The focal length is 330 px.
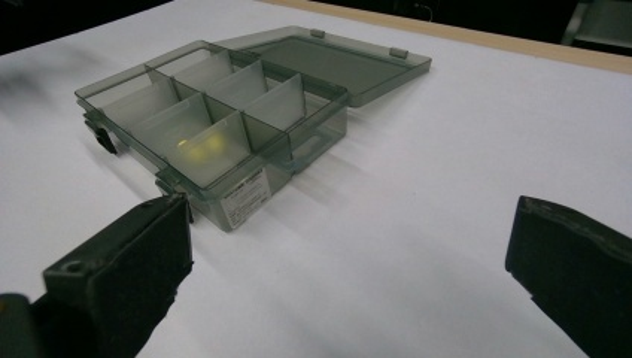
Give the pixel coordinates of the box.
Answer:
(216, 118)

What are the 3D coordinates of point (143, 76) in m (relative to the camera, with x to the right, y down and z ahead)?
(-0.163, -0.097, 0.306)

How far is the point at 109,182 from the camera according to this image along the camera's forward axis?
0.25 metres

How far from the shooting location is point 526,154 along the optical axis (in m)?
0.23

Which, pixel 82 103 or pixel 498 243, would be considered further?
pixel 82 103

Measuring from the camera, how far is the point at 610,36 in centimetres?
114.4

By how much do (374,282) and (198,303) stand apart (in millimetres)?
95

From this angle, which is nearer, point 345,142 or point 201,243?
point 201,243

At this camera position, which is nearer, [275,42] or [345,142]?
[345,142]

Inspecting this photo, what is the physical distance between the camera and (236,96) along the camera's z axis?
28.1 cm

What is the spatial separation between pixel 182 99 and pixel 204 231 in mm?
138

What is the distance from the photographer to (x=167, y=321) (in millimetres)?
168

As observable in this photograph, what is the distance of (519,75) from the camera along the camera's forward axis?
31.0 cm

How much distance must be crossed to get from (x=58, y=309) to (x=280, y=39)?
15.87 inches

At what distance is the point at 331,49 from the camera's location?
14.86 inches

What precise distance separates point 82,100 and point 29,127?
116 mm

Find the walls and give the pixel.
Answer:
[200, 148]

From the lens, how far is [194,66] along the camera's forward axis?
0.955 ft

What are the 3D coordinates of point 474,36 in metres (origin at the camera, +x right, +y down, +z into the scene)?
(0.188, -0.168, 0.381)
